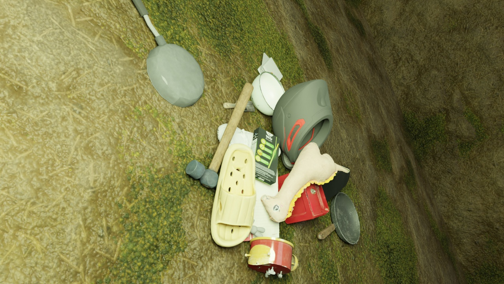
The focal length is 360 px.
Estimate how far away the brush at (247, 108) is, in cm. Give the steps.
Edge pixels: (223, 106), (254, 106)
Real size parallel to the image plane ≈ 9.9 cm
Size in pixels = 254 - 223 = 31 px
Distance = focal length * real size / size in pixels = 360 * 9.9 / 31 = 115.0 cm
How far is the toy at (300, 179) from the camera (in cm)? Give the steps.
Edge pixels: (264, 207), (331, 157)
Real size parallel to the image plane ≈ 23.9 cm
Size in pixels = sqrt((331 - 264)^2 + (207 - 157)^2) = 84 px
Distance = focal length * real size / size in pixels = 360 * 23.9 / 84 = 102.4 cm
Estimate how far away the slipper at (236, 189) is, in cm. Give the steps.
Edge pixels: (241, 144), (228, 247)
Real size parallel to the image plane ≈ 25.6 cm
Size in pixels = sqrt((241 - 228)^2 + (247 - 144)^2) = 104 px
Distance = focal length * real size / size in pixels = 360 * 25.6 / 104 = 88.6 cm
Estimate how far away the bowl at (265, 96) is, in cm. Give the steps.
Edge pixels: (274, 75), (256, 109)
Real size parallel to the image plane ≈ 12.9 cm
Size in pixels = sqrt((274 - 256)^2 + (109 - 75)^2) = 38 px
Distance = focal length * real size / size in pixels = 360 * 12.9 / 38 = 122.2 cm
